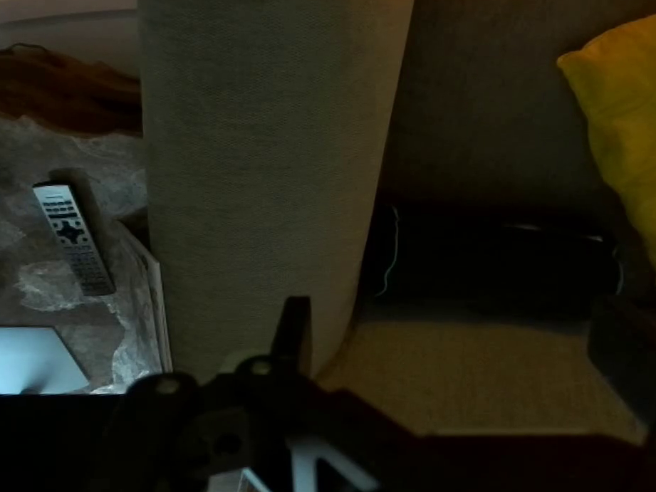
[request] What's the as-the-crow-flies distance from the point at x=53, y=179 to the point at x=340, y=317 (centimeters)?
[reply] 45.6
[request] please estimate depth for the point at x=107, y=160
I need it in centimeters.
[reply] 73.9
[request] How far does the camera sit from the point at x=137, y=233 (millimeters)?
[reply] 762
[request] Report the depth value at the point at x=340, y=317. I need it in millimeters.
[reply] 808
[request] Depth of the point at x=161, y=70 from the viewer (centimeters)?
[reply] 56.2
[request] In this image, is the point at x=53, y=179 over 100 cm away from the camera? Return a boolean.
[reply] False
